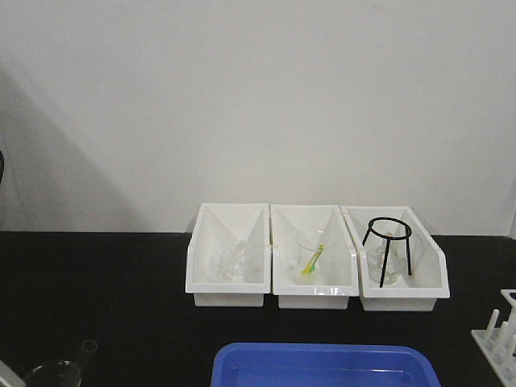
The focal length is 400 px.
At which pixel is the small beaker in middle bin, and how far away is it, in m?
(307, 242), 0.905 m
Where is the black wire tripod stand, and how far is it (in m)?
(369, 230), 0.890 m
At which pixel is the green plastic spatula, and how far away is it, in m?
(311, 266), 0.831 m
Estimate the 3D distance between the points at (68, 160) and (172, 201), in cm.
26.0
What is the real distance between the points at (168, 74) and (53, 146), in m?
0.323
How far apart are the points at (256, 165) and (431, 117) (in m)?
0.405
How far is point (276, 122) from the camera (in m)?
0.884
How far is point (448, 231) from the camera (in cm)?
99.6
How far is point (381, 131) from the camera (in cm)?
89.1
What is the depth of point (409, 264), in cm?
84.6
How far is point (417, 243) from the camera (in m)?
0.817
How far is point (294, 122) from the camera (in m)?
0.882
